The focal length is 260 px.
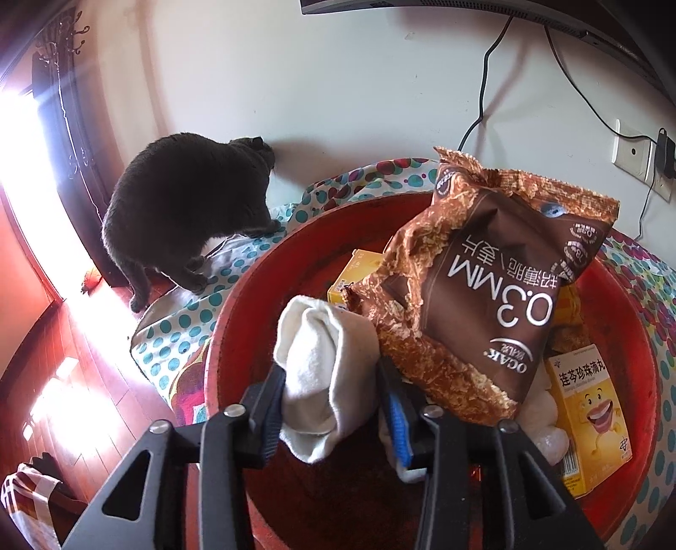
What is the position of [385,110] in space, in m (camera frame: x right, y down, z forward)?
(0.093, -0.322, 0.373)

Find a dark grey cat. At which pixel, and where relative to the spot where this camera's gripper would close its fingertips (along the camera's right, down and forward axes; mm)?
(186, 212), offset (-255, -173, 251)

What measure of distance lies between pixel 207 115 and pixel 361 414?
2.662ft

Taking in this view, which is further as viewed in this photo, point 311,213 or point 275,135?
point 275,135

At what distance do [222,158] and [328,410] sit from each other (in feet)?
1.479

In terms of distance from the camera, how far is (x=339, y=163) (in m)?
0.498

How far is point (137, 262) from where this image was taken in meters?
0.366

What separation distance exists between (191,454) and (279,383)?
1.75 inches

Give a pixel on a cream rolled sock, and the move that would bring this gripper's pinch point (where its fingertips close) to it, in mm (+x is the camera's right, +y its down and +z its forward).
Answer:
(323, 368), offset (-4, -7, -38)

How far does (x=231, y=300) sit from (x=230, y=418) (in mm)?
99

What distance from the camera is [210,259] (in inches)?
21.33

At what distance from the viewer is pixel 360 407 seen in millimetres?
99

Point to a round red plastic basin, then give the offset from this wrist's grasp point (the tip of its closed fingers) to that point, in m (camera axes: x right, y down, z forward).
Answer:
(271, 296), offset (-0.047, -0.032, 0.060)

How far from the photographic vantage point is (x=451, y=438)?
0.060 metres

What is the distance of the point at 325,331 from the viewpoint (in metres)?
0.098

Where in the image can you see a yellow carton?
(587, 418)

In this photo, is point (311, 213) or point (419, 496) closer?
point (419, 496)

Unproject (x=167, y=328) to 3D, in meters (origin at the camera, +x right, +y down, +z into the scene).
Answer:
(-0.298, 0.065, 0.395)

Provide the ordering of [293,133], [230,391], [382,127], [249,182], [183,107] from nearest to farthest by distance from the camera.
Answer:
[230,391], [382,127], [249,182], [293,133], [183,107]

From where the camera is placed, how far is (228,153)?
1.281ft

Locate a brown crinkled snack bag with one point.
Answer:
(486,296)

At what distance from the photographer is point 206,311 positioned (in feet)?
1.363
